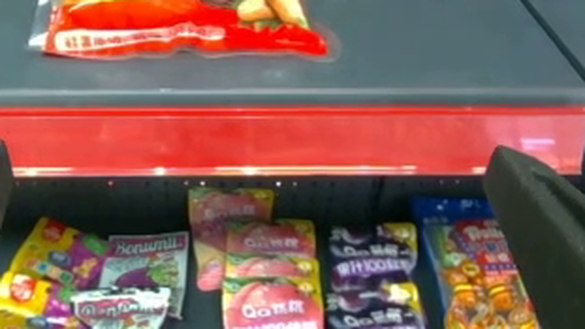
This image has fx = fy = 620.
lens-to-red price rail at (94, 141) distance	339 millimetres
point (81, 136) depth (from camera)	336 millimetres
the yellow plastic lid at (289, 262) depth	can't see any yellow plastic lid
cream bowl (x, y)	cream bowl not visible
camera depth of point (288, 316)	692 millimetres
